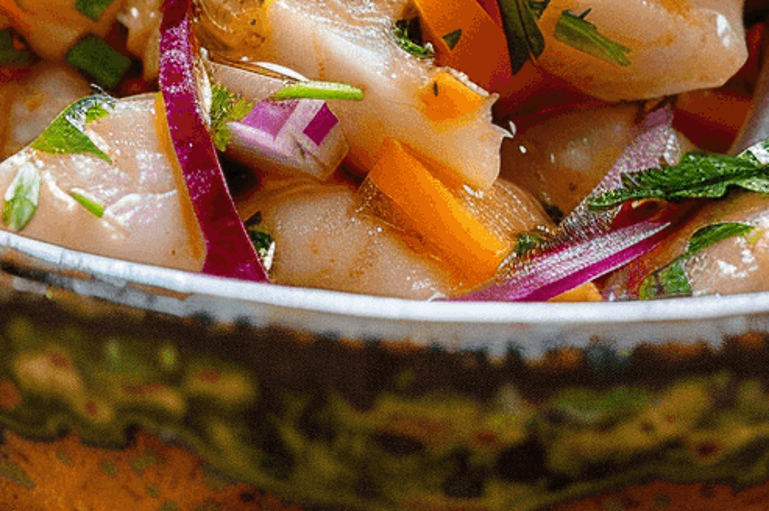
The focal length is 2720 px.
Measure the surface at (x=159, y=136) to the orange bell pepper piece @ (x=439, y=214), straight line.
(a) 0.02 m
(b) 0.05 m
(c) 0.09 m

(a) 0.02 m

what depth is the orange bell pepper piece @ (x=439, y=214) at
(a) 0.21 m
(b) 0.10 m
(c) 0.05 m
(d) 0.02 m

(a) 0.21 m

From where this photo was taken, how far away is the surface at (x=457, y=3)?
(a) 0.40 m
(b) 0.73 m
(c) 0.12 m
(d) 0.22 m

(d) 0.22 m

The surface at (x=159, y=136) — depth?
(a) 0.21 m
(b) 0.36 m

(a) 0.21 m

